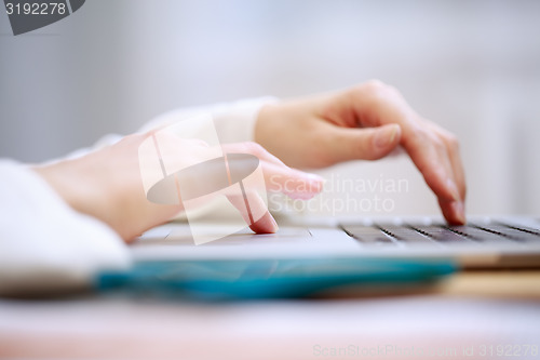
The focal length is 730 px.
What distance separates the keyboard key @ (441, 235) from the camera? around 270 mm
